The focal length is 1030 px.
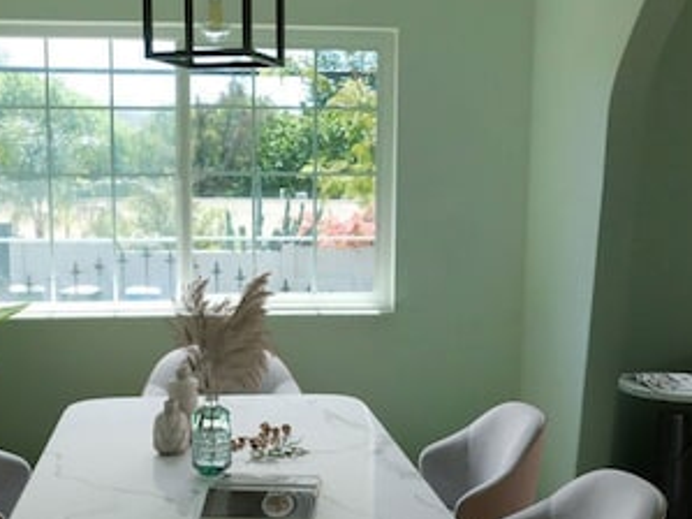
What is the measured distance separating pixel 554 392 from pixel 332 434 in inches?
74.1

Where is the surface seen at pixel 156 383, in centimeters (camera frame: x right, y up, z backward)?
(-71, -46, -379)

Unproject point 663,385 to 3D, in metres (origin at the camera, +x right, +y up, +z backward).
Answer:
(1.29, -0.52, -4.25)

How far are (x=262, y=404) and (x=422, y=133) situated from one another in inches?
75.8

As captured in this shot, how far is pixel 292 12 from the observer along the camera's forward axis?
4.60 metres

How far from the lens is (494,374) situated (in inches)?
194

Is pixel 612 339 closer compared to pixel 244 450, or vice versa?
pixel 244 450

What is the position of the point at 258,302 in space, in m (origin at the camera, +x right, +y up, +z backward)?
(-0.23, -0.12, -2.73)

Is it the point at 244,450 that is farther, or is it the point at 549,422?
the point at 549,422

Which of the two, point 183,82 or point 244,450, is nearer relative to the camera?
point 244,450

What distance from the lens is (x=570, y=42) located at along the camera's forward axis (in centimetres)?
444

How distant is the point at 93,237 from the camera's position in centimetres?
462

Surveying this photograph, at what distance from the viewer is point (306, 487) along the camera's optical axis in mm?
2319

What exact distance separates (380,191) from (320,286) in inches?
20.4

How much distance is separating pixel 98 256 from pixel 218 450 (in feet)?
7.74

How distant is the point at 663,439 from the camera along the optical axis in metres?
4.32

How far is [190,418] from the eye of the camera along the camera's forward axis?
276 cm

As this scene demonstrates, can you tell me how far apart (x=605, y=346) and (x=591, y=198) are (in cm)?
60

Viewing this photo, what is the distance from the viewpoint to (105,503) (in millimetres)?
2245

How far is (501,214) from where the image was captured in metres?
4.88

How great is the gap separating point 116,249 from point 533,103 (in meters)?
2.01
